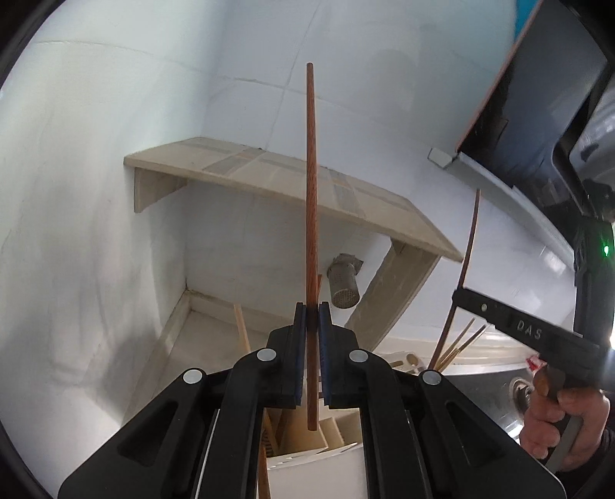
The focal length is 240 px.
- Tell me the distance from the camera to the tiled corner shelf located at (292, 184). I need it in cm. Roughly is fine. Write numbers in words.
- Eighteen centimetres.
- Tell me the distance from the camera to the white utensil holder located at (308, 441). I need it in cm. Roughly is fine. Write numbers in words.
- Fourteen centimetres.
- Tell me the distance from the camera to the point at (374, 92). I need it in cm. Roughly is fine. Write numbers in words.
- Twenty-three centimetres.
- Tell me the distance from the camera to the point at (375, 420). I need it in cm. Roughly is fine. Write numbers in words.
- Five centimetres.
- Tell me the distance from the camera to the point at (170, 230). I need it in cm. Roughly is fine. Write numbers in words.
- Twenty-six centimetres.
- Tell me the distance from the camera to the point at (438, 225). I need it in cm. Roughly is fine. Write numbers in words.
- Thirty-two centimetres.
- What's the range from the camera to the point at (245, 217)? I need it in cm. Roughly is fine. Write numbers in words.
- Thirty-one centimetres.
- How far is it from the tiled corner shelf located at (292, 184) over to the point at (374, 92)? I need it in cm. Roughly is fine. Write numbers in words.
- Seventeen centimetres.
